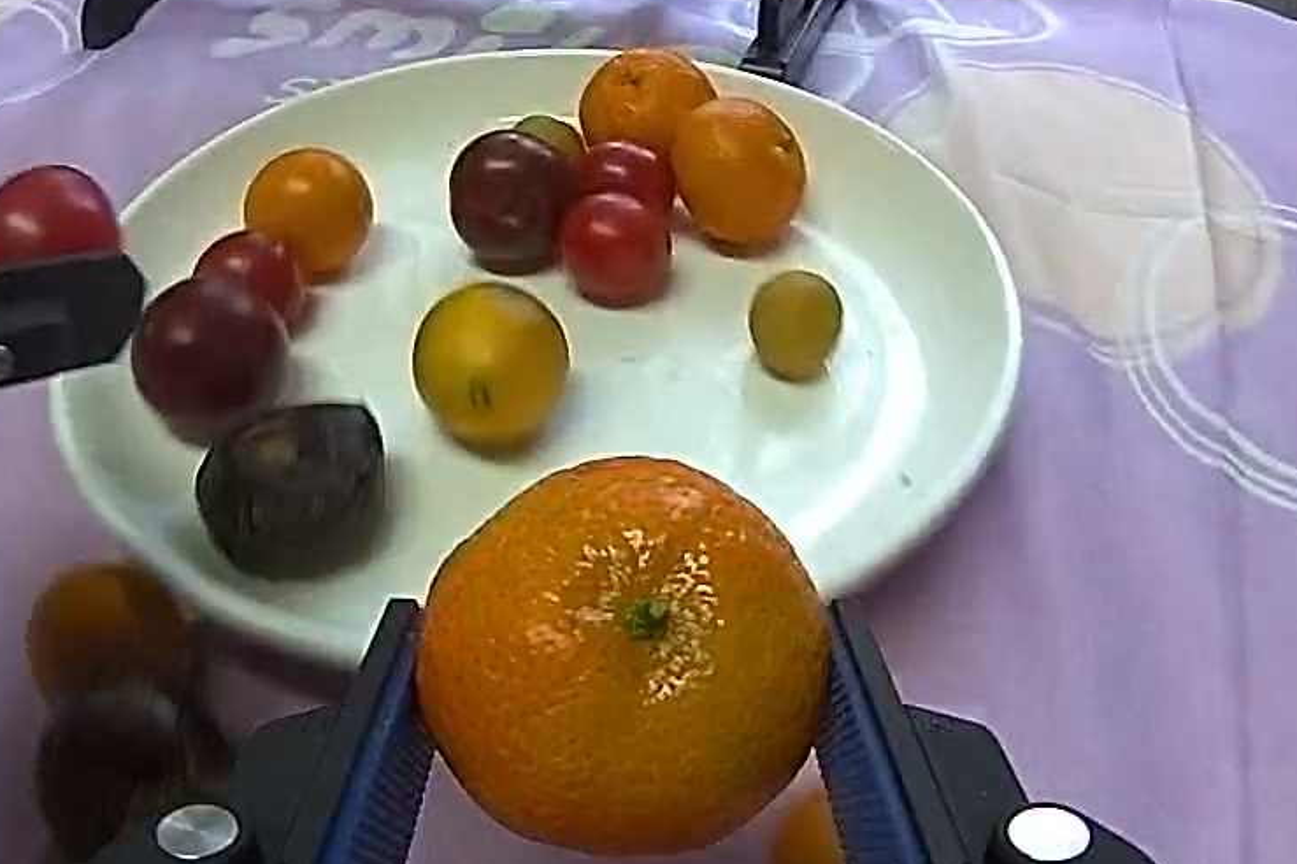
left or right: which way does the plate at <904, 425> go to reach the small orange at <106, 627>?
left

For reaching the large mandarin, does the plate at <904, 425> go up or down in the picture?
down

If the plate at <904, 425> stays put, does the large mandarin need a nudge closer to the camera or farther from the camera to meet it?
farther

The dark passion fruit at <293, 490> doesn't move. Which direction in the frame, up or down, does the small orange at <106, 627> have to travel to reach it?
up

